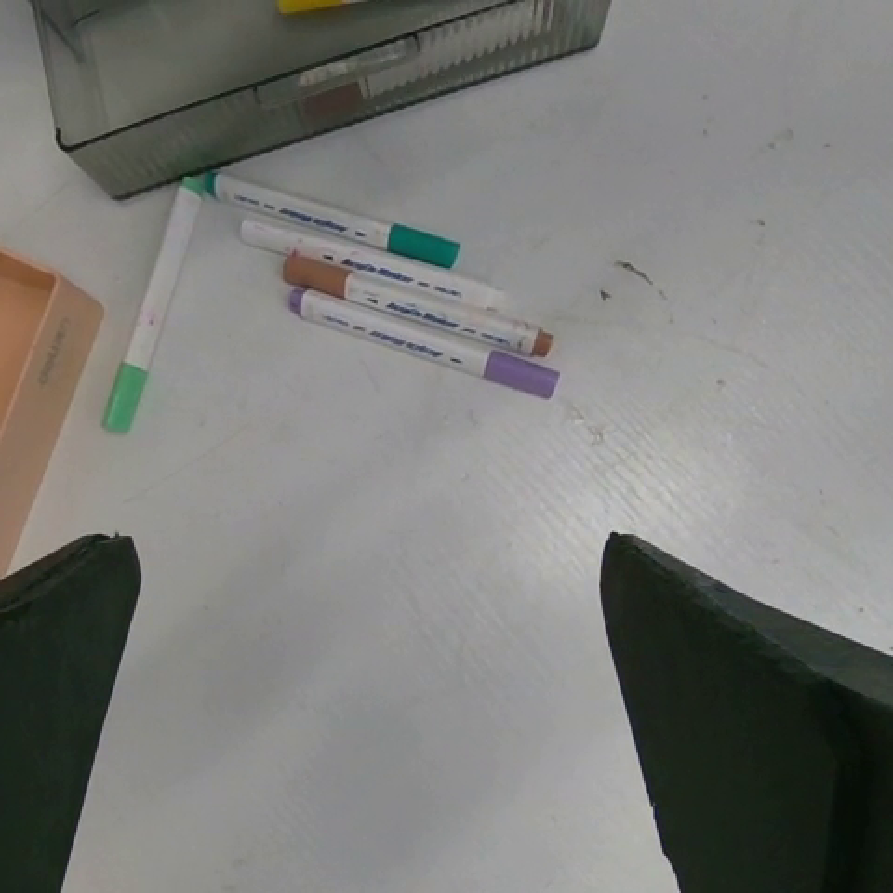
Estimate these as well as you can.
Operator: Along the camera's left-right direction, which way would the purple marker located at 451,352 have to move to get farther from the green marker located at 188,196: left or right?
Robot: right
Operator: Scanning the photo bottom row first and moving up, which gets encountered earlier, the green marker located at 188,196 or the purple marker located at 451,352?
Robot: the purple marker
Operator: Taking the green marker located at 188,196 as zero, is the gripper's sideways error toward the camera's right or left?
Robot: right
